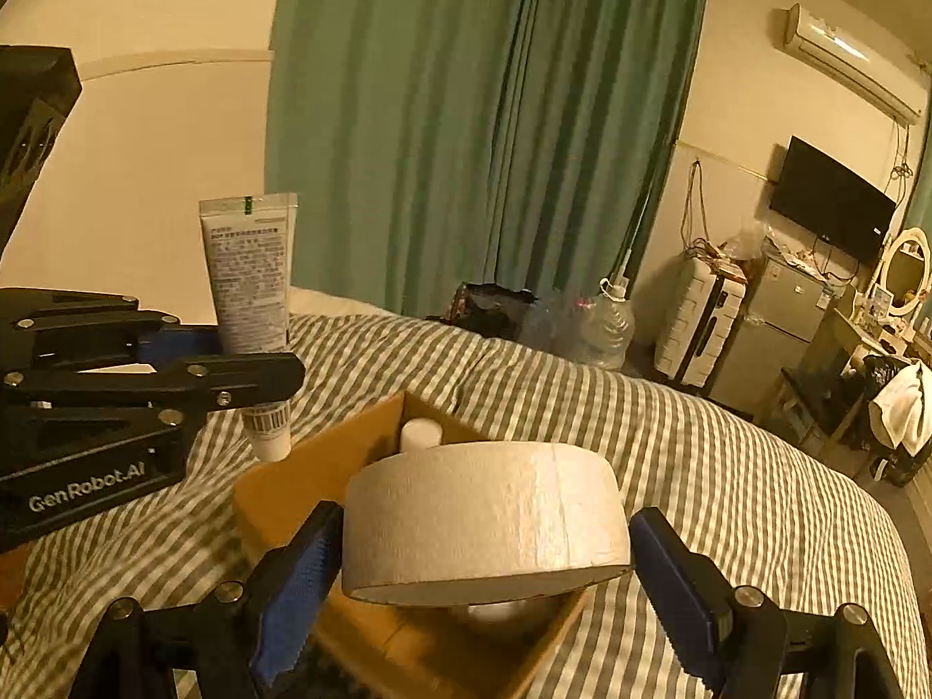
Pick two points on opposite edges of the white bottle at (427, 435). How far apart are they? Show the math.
Real size ≈ 3.6 cm
Opposite edges: (400, 435), (442, 435)
Size in the image = 442 - 400 = 42 px
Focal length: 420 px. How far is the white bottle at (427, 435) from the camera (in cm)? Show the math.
Distance = focal length · real size / size in the image = 420 · 3.6 / 42 = 36.0 cm
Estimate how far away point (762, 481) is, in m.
0.463
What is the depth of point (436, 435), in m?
0.344
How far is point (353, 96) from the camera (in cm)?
92.6
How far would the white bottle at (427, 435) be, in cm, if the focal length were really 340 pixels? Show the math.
Distance = focal length · real size / size in the image = 340 · 3.6 / 42 = 29.1 cm
